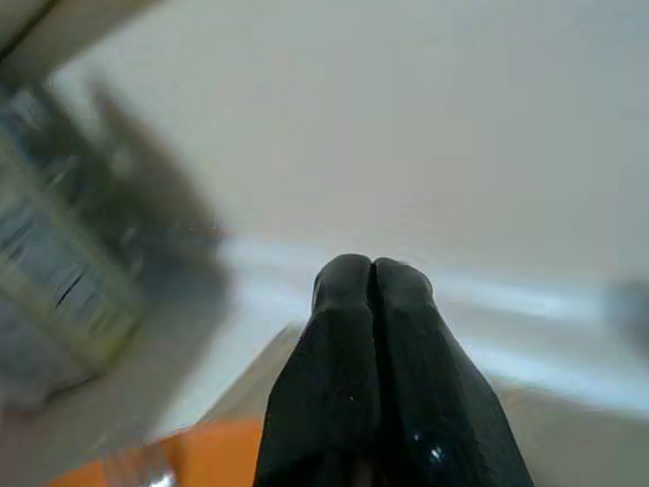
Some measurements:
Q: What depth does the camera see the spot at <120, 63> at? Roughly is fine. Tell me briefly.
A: The depth is 26cm.
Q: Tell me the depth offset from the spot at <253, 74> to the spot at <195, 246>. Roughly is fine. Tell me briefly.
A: 16cm farther.
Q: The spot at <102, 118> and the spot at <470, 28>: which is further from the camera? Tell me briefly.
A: The spot at <102, 118> lies farther out.
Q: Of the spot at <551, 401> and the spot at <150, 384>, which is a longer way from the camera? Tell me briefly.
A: The spot at <150, 384> sits farther back.
